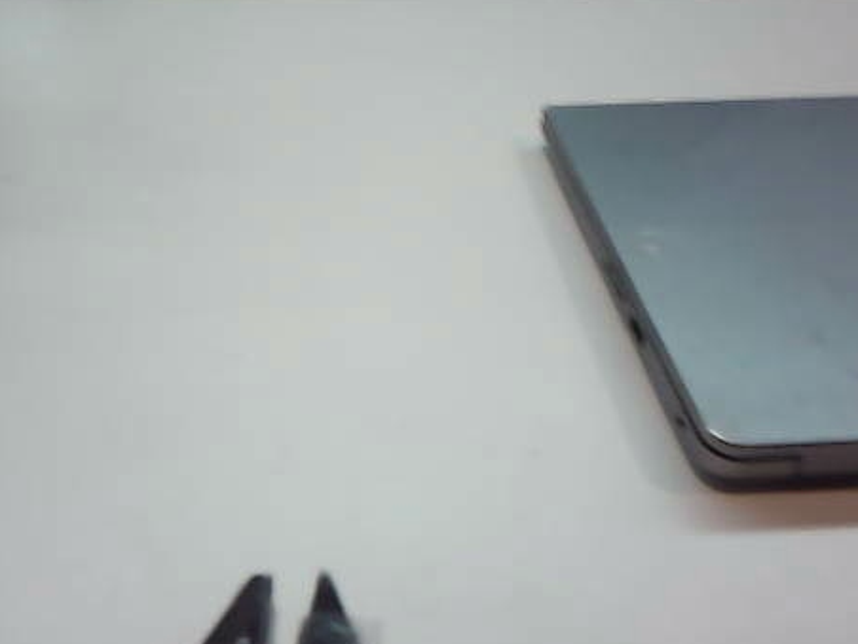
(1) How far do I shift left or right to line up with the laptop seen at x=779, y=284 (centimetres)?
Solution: 15.4 centimetres to the right, roughly.
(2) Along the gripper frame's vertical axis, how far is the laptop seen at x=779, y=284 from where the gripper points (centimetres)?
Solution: It's 8.0 centimetres down.
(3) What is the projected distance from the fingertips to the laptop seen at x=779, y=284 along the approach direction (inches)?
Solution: The laptop seen at x=779, y=284 is 8.2 inches ahead.
